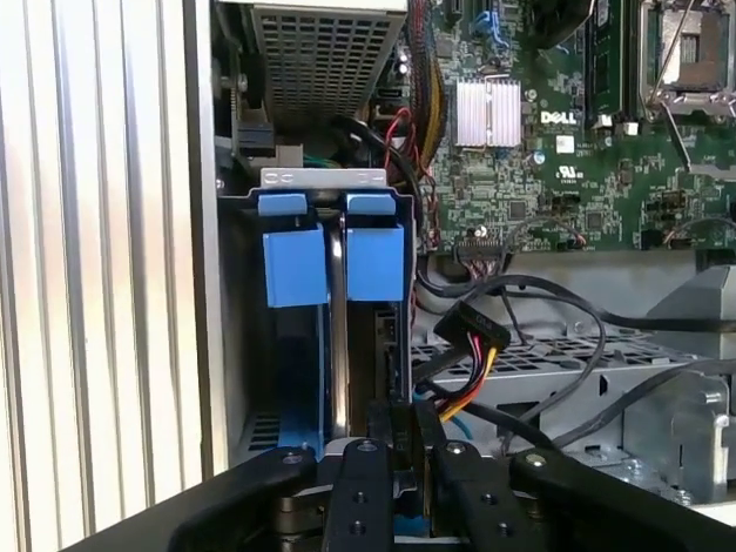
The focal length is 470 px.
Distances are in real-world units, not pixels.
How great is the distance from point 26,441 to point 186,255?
6.30 inches

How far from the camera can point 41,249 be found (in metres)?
0.294

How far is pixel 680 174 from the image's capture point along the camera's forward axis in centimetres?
33.4

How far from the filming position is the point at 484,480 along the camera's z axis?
9.6 centimetres

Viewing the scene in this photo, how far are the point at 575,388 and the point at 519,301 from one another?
9.8cm

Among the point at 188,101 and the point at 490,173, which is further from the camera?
the point at 490,173

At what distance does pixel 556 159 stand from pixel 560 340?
125 mm

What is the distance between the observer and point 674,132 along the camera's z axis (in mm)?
318

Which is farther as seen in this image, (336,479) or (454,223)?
(454,223)

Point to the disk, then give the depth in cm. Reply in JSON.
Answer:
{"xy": [339, 334], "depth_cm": 17.3}

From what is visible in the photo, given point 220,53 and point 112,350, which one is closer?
point 220,53

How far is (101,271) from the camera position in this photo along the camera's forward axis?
302 millimetres

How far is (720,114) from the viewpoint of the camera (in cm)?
32.4

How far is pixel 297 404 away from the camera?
26.0 cm

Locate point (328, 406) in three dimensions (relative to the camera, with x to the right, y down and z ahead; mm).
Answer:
(-16, 51, 181)

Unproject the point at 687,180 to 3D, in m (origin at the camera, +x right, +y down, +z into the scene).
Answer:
(0.233, -0.070, 0.336)

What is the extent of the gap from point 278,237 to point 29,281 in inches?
9.05

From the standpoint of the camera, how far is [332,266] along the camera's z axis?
173 millimetres
